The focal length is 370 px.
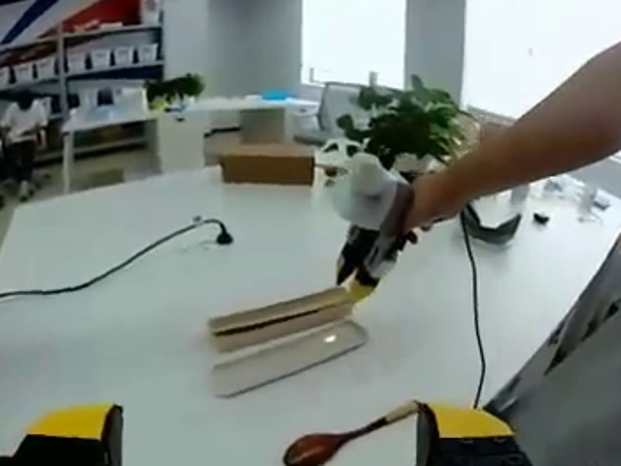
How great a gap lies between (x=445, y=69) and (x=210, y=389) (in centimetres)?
314.4

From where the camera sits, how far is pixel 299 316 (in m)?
0.563

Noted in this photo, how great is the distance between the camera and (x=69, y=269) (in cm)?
65.8

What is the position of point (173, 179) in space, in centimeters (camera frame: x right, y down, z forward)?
(-47.0, -18.7, 121.7)

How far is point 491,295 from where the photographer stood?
0.641 meters

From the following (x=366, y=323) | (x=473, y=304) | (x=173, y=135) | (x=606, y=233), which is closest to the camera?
(x=366, y=323)

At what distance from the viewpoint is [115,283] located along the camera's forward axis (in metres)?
0.627

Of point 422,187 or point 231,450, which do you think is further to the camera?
point 422,187

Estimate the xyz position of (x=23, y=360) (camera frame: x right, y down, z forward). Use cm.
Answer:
(-43.0, 19.5, 41.5)

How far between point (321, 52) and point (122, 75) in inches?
123.39

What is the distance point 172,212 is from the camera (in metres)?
0.945

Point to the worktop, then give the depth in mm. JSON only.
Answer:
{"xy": [138, 322], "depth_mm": 536}

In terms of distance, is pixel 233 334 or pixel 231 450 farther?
pixel 233 334

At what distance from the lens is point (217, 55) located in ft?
18.626

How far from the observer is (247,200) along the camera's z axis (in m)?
1.038

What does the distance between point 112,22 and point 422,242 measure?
6.184 meters

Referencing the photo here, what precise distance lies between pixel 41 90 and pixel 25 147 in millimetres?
1586

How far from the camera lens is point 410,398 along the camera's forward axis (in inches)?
16.96
